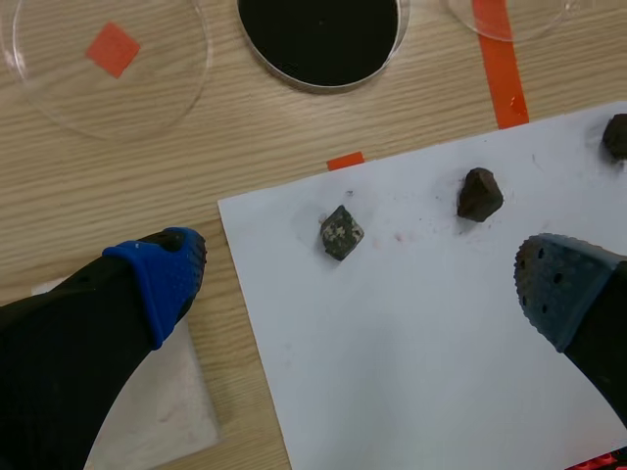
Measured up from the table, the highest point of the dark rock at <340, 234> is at 0.8 in.
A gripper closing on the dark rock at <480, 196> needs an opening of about 0.9 in.
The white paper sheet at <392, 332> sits 8.4 in from the camera.
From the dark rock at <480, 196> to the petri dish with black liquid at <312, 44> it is 4.6 in.
